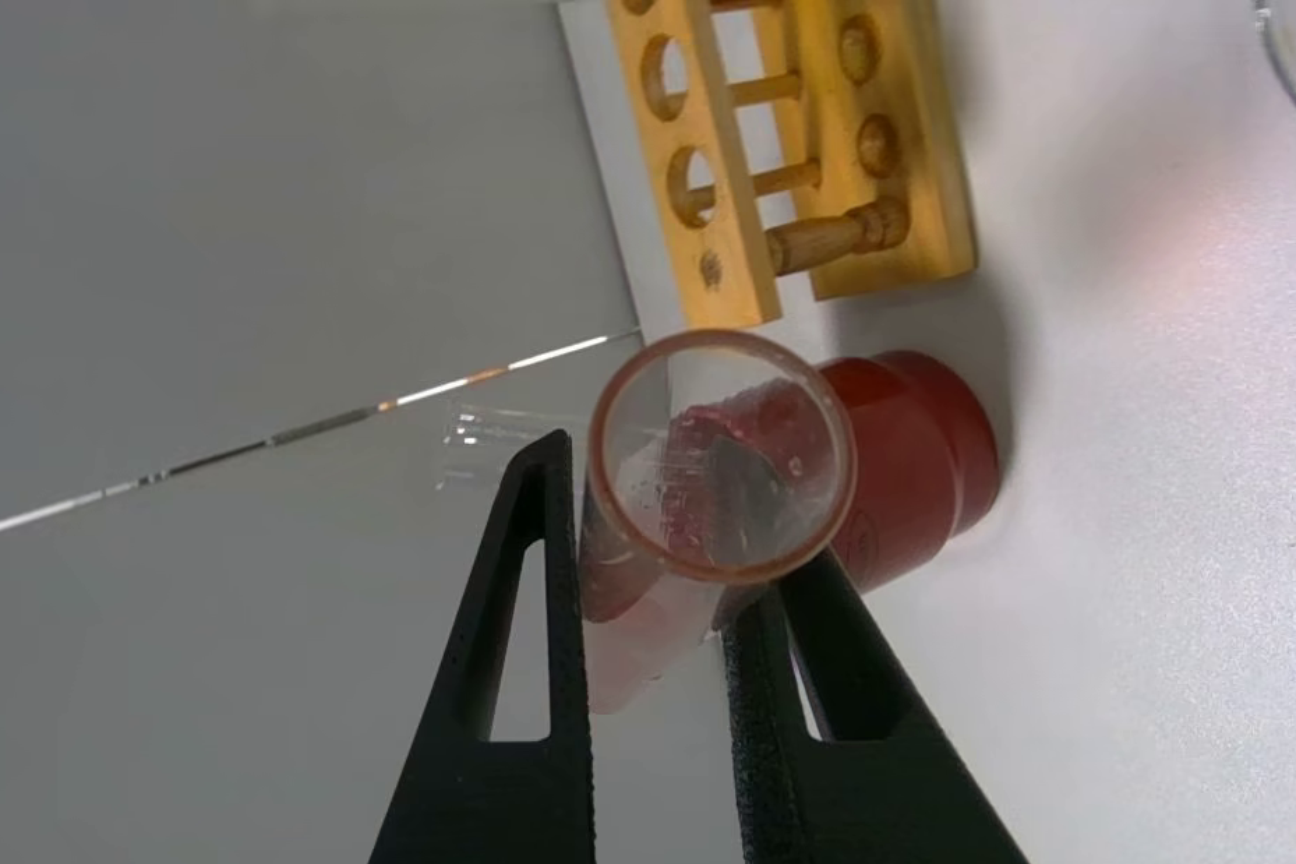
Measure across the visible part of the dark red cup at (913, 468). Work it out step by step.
Physical size ≈ 7.3 cm
Opposite edges: (907, 351), (919, 566)
Apparent size = sqrt((919 - 907)^2 + (566 - 351)^2) = 215 px
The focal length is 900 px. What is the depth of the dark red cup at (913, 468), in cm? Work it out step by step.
Distance = focal length * physical size / apparent size = 900 * 7.3 / 215 = 30.6 cm
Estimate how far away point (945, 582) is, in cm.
34.1
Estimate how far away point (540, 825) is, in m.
0.075
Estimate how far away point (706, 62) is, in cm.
23.3
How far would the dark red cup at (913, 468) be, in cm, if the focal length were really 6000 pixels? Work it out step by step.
Distance = focal length * physical size / apparent size = 6000 * 7.3 / 215 = 203.7 cm
